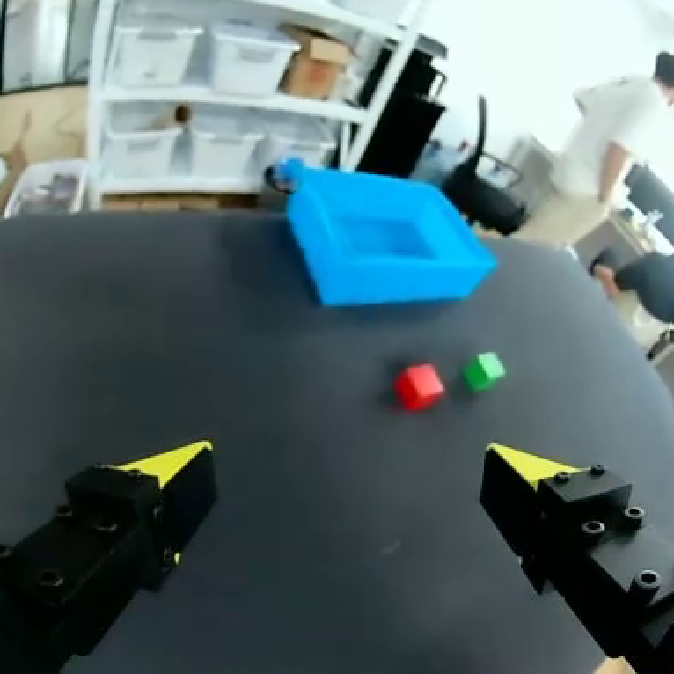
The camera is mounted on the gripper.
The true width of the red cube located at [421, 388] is four centimetres.
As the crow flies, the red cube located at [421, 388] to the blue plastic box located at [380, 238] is twenty-five centimetres.
